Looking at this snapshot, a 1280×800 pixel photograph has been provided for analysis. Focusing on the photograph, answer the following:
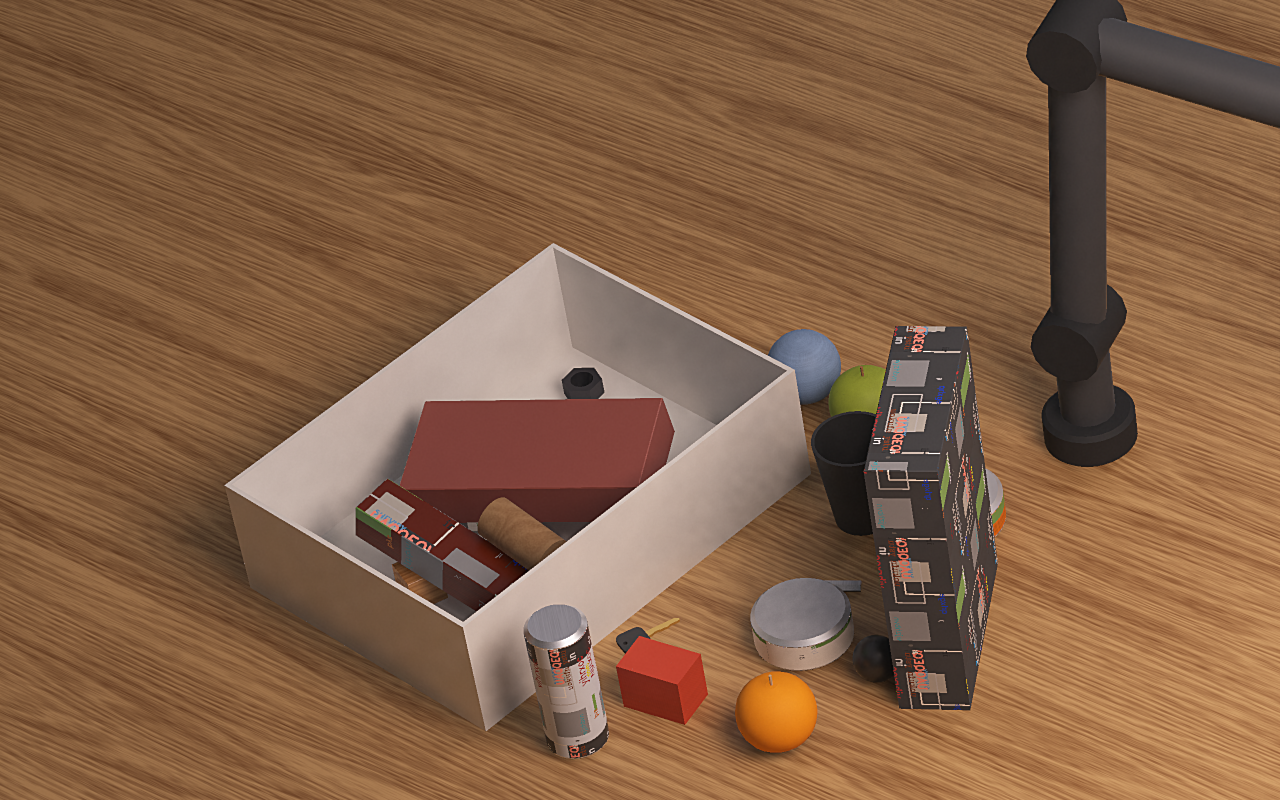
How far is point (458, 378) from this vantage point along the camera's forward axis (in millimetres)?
4757

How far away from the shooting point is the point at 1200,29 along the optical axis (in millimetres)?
5090

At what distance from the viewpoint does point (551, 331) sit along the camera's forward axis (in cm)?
482.5

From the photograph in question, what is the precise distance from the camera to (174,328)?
16.280 feet

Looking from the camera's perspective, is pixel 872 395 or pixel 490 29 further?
pixel 490 29

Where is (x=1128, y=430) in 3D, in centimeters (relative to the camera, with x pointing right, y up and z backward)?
(42.2, -2.6, -462.7)

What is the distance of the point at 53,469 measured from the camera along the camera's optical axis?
15.851 ft

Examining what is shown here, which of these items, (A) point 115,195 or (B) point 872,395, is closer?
(B) point 872,395

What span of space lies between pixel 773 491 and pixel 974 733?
1.152ft

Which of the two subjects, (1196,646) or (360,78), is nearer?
(1196,646)

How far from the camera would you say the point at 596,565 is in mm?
4511

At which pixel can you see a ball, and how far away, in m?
(873, 658), 4.443 m

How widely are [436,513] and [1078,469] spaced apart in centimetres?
55.8

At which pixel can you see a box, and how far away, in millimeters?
(931,517), 4292 millimeters

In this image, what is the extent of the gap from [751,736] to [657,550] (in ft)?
0.779

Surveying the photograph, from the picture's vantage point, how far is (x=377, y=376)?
4.677 m

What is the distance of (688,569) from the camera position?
4607 millimetres

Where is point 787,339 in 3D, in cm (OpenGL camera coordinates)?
(13.0, 5.3, -472.4)

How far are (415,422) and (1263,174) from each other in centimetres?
82.2
